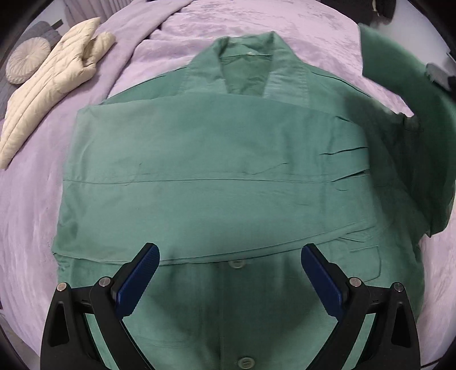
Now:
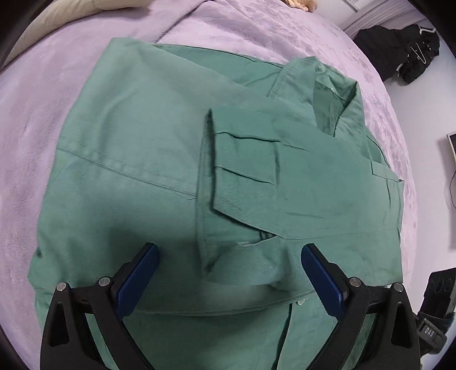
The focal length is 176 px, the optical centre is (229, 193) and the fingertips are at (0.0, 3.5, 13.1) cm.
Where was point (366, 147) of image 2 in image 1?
[316, 85]
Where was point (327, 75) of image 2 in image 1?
[239, 45]
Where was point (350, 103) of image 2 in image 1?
[274, 54]
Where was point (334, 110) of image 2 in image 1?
[255, 69]
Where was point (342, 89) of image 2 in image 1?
[263, 47]
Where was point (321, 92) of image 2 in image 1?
[234, 62]
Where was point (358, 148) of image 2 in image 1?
[304, 90]
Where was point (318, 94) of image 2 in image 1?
[232, 66]
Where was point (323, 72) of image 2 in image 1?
[235, 44]
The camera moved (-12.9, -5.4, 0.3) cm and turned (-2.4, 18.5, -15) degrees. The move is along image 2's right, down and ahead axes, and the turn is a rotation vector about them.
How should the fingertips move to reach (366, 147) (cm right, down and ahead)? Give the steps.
Same point in image 1: (316, 85)
Lens distortion: too large to triangulate
Estimated depth: about 21.4 cm
Right of the camera: about 22.3 cm
Down from the camera: about -7.6 cm
From the fingertips = (right, down, depth) - fingertips = (22.3, -7.6, 21.4) - (0.0, 3.5, 13.1) = (22.3, -11.1, 8.3) cm
Would the fingertips close on that exact spot? no
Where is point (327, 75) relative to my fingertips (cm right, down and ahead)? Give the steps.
Same point in image 1: (239, 45)
Lens distortion: too large to triangulate
Estimated depth: about 18.8 cm
Right of the camera: about 14.7 cm
Down from the camera: about -17.9 cm
From the fingertips = (right, down, depth) - fingertips = (14.7, -17.9, 18.8) - (0.0, 3.5, 13.1) = (14.7, -21.4, 5.7) cm
Would the fingertips close on that exact spot? no
